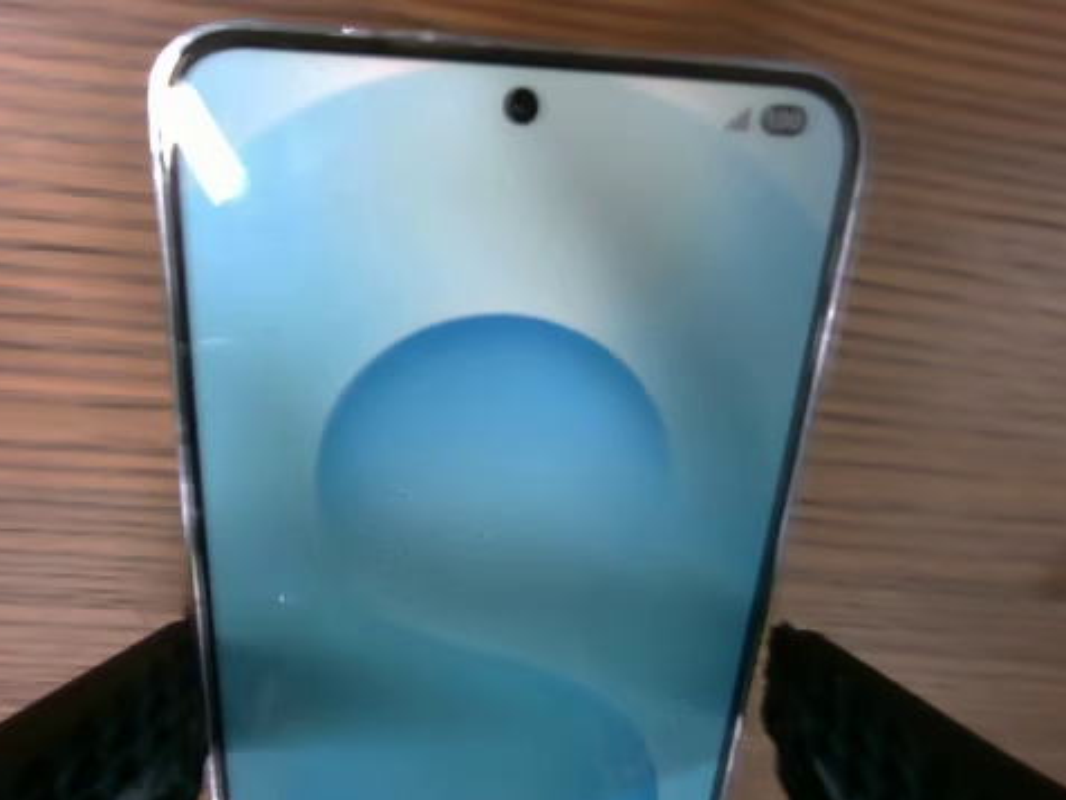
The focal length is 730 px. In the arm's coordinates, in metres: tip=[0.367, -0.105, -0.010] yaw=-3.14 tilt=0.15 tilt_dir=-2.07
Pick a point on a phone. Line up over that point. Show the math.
Phone: at (505, 236)
Where the gripper would land: (495, 660)
Error right in the picture: about 0.000 m
Error up in the picture: about 0.055 m
Picture right, in the arm's axes = (cos(yaw), sin(yaw)) = (cos(-3.14), sin(-3.14)) = (-1.000, -0.002)
Picture up, in the arm's axes = (-sin(yaw), cos(yaw)) = (0.002, -1.000)
Move = error right * picture right + error up * picture up = 0.000 * (-1.000, -0.002) + 0.055 * (0.002, -1.000) = (0.000, -0.055) m
Goal = tip + move = (0.367, -0.105) + (0.000, -0.055) = (0.367, -0.160) m
Length of the move = sqrt(0.000^2 + (-0.055)^2) = 0.055 m
Lined up before moving (within 0.02 m)? 0.055 >= 0.02, so no
